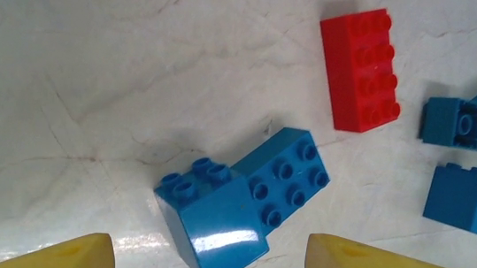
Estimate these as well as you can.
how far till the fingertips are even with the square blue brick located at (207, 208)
Close to 3.9 cm.
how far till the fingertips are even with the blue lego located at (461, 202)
Close to 11.5 cm.
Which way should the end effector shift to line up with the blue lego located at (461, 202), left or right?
For the blue lego located at (461, 202), it's right.
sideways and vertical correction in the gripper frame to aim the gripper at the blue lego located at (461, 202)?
It's 17.0 cm to the right and 7.7 cm down in the gripper's frame.
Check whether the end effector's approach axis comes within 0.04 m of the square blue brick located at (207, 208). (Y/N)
Y
